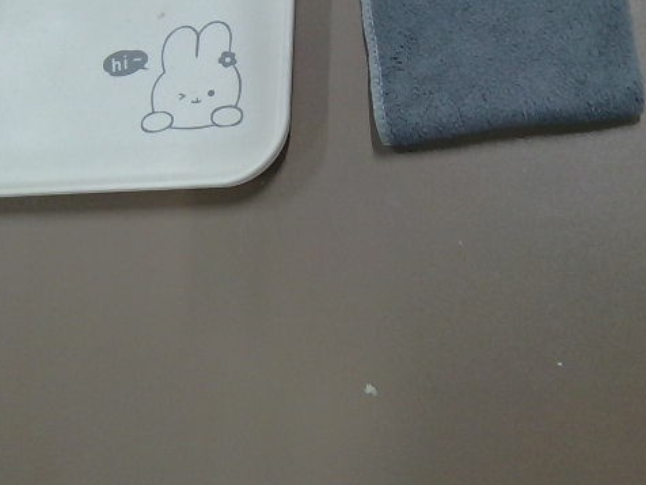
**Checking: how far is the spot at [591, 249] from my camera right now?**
Approximately 27.6 centimeters

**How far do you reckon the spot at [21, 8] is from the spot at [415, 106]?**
Approximately 26.5 centimeters

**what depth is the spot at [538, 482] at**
Approximately 26.4 centimeters

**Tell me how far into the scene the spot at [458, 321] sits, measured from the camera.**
Approximately 28.6 centimeters

